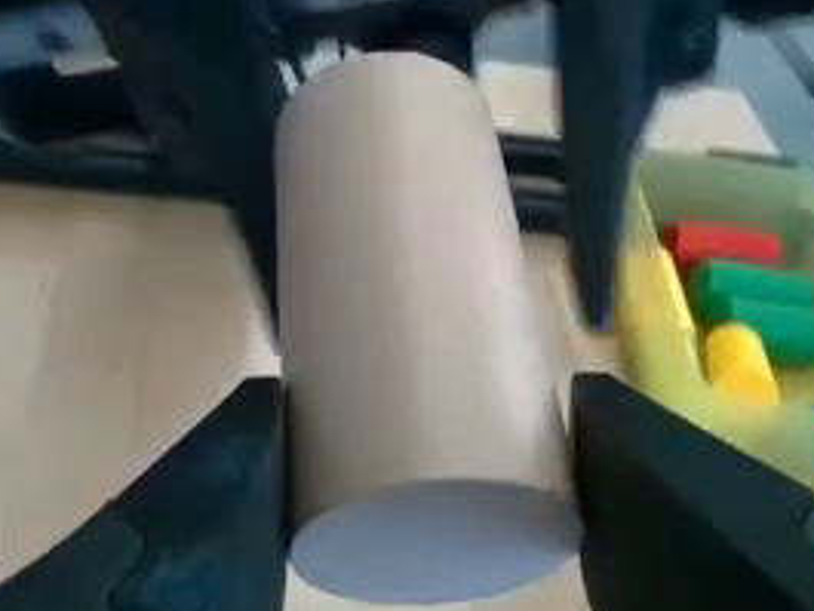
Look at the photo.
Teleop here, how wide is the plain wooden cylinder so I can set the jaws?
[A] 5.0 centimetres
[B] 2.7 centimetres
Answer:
[B]
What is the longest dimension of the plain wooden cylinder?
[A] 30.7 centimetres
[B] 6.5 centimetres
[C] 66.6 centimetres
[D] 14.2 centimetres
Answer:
[B]
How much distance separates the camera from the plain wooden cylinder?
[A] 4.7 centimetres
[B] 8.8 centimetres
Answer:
[B]
